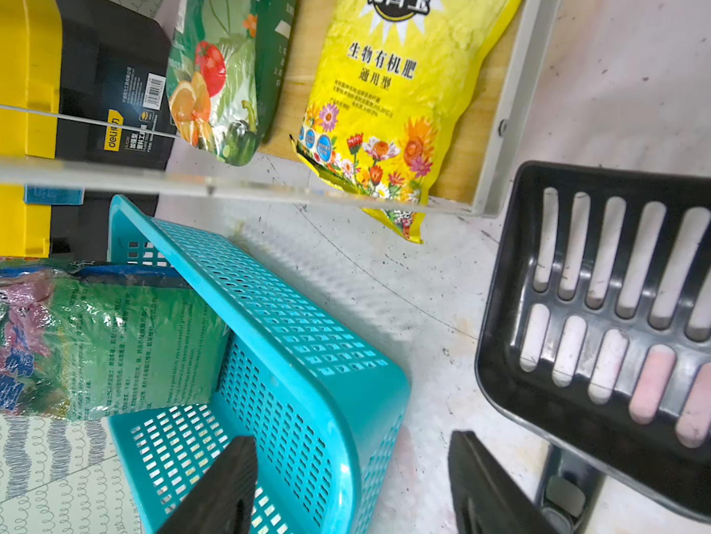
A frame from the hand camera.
[INFO] the desk at (x=420, y=286) distance from lens: 22.7 cm
[INFO] the spot at (x=648, y=55)/the spot at (x=336, y=10) farther from lens: the spot at (x=336, y=10)
[INFO] estimated depth of the spot at (x=604, y=426): 16.0 cm
[INFO] camera-to-spot at (x=606, y=337) distance: 16.2 cm
[INFO] the spot at (x=495, y=291) camera depth: 16.8 cm
[INFO] depth to the spot at (x=77, y=217): 47.4 cm
[INFO] the spot at (x=638, y=407) depth estimate: 15.5 cm
[INFO] Euclidean the spot at (x=495, y=291)–the desk at (x=420, y=286): 6.4 cm
